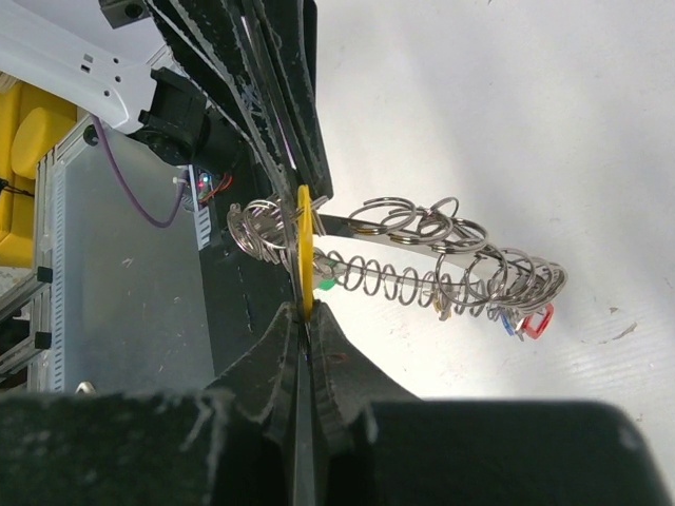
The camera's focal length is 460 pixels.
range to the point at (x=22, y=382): 80.8 cm
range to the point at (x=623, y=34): 36.8 cm
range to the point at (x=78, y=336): 69.9 cm
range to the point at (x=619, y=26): 37.2 cm
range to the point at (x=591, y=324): 33.3 cm
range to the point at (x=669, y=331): 30.9 cm
